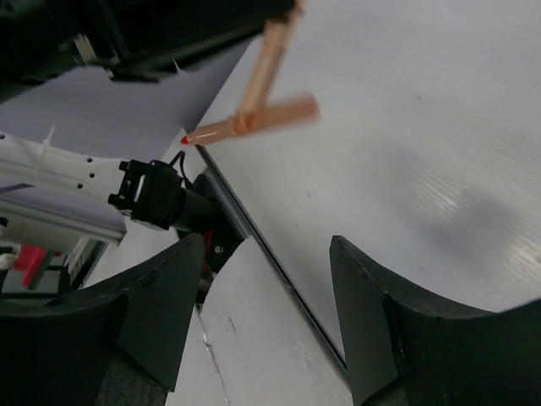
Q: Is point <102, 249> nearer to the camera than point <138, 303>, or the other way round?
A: point <138, 303>
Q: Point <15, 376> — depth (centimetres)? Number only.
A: 4.9
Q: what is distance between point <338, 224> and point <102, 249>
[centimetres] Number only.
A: 73.8
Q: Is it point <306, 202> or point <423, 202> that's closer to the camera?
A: point <423, 202>
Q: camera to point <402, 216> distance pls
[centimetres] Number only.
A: 31.3
